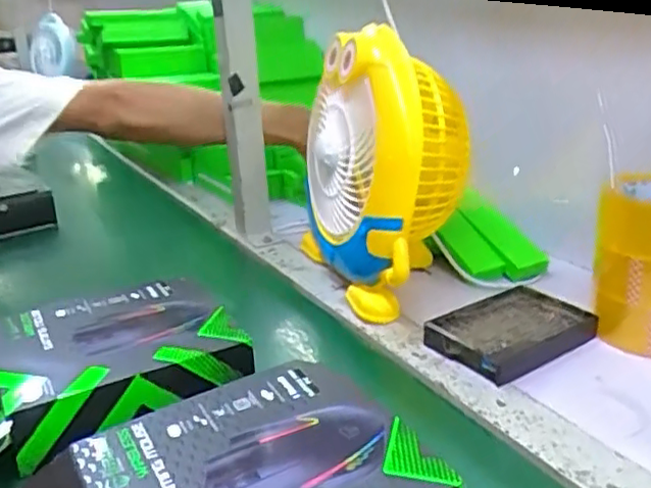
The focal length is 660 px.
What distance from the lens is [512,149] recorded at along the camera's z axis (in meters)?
1.12

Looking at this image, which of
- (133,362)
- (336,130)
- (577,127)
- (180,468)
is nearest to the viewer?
(180,468)

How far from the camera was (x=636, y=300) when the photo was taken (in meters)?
0.56

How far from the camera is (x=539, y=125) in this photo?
3.604ft

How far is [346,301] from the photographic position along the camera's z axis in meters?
0.67

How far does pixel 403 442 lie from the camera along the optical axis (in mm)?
393

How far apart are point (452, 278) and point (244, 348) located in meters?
0.30

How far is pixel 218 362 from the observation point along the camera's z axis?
508 millimetres

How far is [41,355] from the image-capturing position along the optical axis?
50.5 cm

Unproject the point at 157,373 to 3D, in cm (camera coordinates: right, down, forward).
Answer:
(-12.5, 9.6, 49.1)

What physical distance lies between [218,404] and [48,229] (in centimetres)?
54.3

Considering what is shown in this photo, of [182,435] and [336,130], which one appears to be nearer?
[182,435]

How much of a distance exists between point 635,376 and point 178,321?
381mm

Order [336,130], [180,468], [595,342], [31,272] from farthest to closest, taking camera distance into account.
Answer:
[31,272] → [336,130] → [595,342] → [180,468]

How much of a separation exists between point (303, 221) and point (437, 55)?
0.28 meters

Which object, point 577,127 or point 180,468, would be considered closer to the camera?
point 180,468

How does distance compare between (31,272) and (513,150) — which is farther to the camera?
(513,150)

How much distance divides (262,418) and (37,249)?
55.1 cm

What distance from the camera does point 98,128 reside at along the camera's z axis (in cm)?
79.7

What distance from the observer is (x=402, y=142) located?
596 millimetres

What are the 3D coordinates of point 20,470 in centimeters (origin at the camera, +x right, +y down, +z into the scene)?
(-20.9, 15.5, 45.4)

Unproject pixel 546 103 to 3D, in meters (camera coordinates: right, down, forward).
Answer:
(0.358, -0.227, 1.072)

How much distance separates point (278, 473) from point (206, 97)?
53.3cm
